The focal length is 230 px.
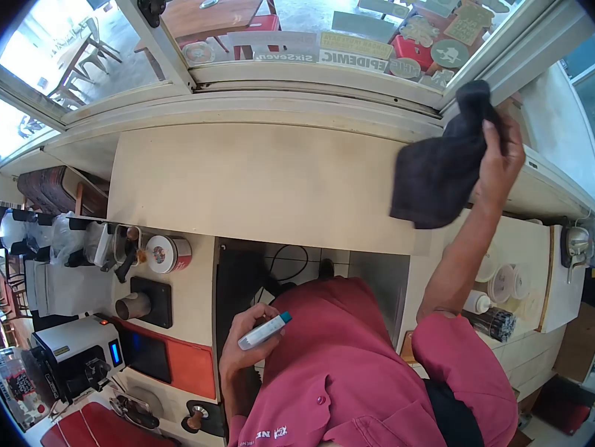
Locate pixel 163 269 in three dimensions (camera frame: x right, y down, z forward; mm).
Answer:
(-314, 105, 465)

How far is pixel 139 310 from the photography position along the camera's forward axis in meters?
0.471

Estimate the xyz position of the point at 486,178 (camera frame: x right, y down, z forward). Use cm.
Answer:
(23.1, -5.7, 20.7)

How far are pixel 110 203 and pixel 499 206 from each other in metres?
0.795

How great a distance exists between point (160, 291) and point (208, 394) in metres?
0.355

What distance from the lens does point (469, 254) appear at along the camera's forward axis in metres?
0.272

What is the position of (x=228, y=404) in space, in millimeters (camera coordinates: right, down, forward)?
(-129, 324, 307)

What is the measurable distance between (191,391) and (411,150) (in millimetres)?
863

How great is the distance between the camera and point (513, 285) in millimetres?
436

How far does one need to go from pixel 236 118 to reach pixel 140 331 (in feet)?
2.178

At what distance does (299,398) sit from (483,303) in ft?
1.619

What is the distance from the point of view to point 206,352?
1.780 ft

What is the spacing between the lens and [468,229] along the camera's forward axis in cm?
27.3

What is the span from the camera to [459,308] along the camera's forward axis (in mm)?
308

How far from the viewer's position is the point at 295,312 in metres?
0.488

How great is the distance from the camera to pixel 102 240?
0.413 metres

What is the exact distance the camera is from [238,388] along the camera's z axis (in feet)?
1.054
